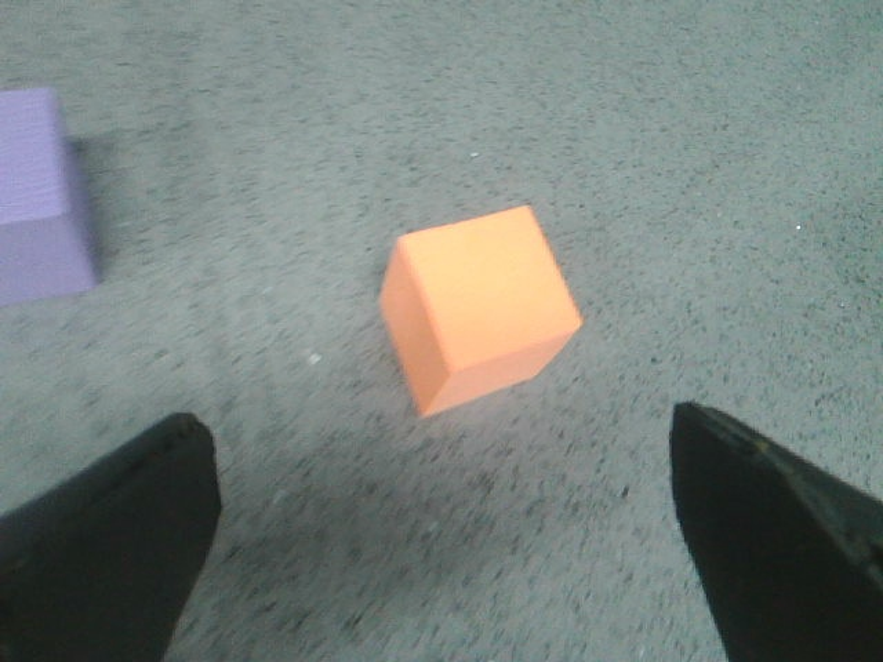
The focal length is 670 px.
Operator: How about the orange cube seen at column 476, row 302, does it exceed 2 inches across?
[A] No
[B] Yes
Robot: B
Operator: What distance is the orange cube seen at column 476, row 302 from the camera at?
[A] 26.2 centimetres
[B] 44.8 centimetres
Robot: A
